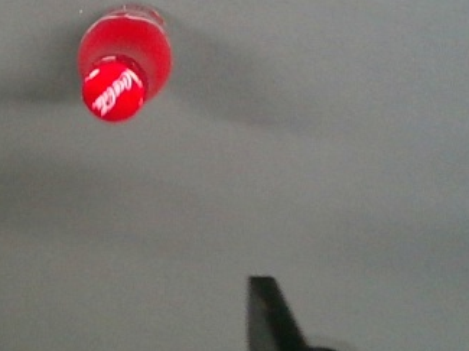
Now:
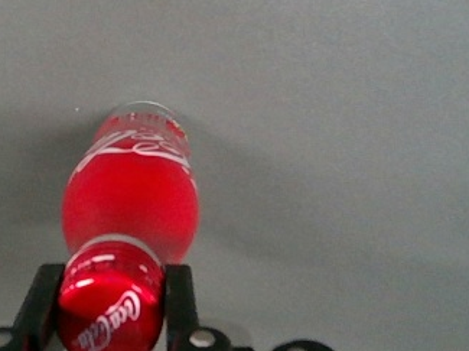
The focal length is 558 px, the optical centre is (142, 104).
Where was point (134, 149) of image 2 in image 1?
[126, 15]
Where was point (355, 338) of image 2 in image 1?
[297, 184]
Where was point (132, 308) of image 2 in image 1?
[127, 82]
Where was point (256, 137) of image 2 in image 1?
[218, 30]
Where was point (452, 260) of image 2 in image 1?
[369, 122]
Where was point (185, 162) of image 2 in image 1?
[163, 30]
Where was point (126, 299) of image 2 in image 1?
[123, 76]
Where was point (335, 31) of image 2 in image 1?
out of view
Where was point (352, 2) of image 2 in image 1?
out of view
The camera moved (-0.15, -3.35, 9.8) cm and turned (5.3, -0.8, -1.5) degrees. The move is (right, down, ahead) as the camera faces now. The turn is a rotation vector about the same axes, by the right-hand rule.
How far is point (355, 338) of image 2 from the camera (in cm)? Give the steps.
Same point in image 1: (297, 184)
Lens distortion: small
Without the rotation = (297, 184) rotated by (-5.3, 0.8, 1.5) degrees = (305, 242)
Parallax in y = 242 − 338 = -96 px
Pixels from centre = 242 − 104 = 138 px
Depth = (focal length × move down − pixels from centre × move ahead) / parallax = (558 × (-3.35) − 138 × 9.8) / (-96) = (-1869.3 − 1352.4) / (-96) = -3221.7 / (-96) = 33.6 cm
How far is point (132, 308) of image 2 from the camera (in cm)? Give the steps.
Same point in image 1: (127, 82)
Lens distortion: small
Without the rotation = (127, 82) rotated by (-5.3, 0.8, 1.5) degrees = (135, 133)
Parallax in y = 133 − 308 = -175 px
Pixels from centre = 133 − 104 = 29 px
Depth = (focal length × move down − pixels from centre × move ahead) / parallax = (558 × (-3.35) − 29 × 9.8) / (-175) = (-1869.3 − 284.2) / (-175) = -2153.5 / (-175) = 12.3 cm
